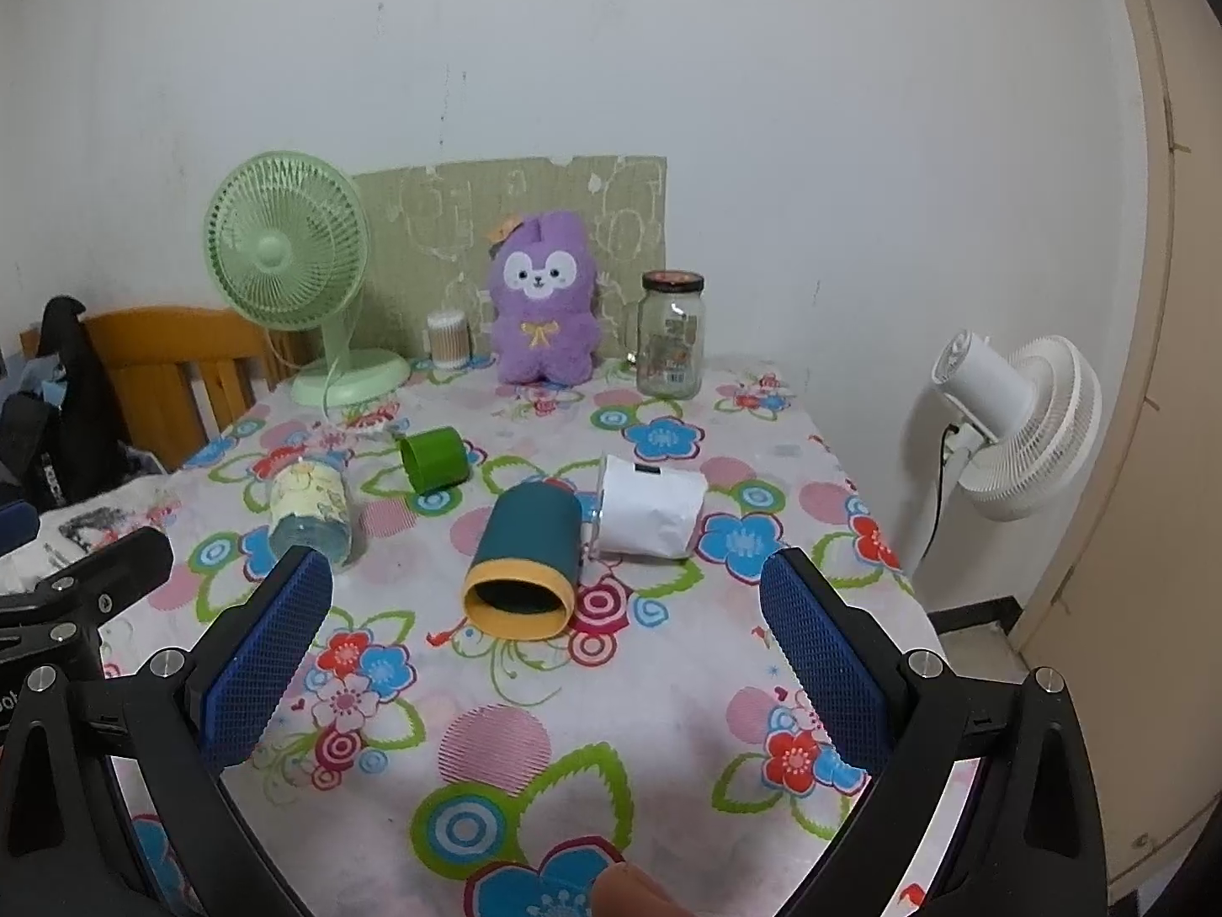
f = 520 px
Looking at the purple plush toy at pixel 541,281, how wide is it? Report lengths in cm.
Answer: 12.3 cm
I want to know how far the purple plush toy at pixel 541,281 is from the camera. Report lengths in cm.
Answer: 62.2 cm
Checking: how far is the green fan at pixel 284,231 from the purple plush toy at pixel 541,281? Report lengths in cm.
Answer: 31.1 cm
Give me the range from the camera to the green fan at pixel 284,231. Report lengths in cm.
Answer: 49.6 cm
